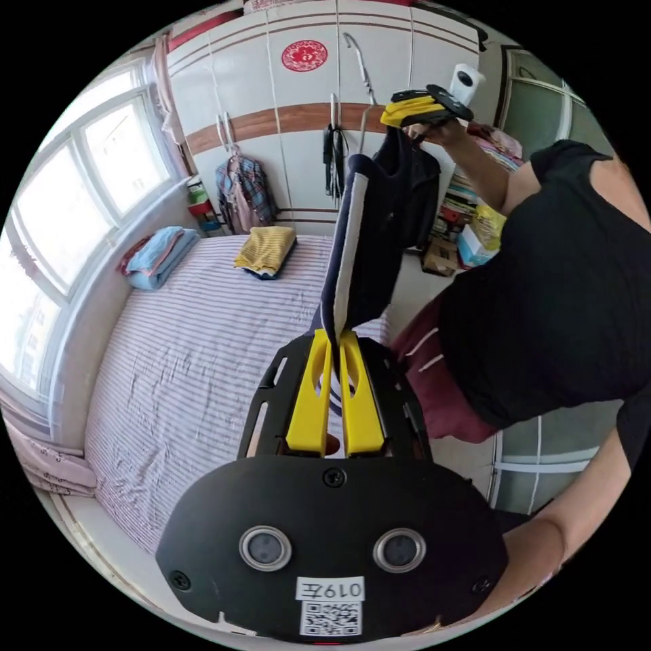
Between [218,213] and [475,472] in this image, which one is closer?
[475,472]

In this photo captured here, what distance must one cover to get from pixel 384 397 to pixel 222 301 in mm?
1063

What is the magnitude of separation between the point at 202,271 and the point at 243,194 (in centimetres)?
75.5

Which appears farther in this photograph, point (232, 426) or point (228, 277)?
point (228, 277)

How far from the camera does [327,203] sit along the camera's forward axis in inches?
56.97

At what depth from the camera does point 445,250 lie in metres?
1.543

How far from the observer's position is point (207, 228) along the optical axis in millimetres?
1754

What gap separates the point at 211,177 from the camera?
122.5cm

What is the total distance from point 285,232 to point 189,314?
71.0 cm

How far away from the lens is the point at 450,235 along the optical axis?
5.079 feet

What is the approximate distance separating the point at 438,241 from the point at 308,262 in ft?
4.573

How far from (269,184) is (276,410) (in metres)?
1.849

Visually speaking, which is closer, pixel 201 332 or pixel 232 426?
pixel 232 426

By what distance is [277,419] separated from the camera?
69mm

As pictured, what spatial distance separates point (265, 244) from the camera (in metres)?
0.978

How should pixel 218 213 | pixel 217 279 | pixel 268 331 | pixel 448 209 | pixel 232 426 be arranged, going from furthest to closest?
pixel 218 213
pixel 448 209
pixel 217 279
pixel 268 331
pixel 232 426

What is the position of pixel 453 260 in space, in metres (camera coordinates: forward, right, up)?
(1.490, 1.160, 0.660)

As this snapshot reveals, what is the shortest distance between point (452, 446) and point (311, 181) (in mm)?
2222

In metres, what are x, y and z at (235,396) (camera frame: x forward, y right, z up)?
(0.718, -0.392, -0.274)

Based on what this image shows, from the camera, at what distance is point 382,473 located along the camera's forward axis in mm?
47

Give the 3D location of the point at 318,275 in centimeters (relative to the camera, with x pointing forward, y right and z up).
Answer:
(98.5, -5.6, 29.2)

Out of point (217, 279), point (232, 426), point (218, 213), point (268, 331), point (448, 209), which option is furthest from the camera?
point (218, 213)

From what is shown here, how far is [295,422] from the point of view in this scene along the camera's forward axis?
68 millimetres
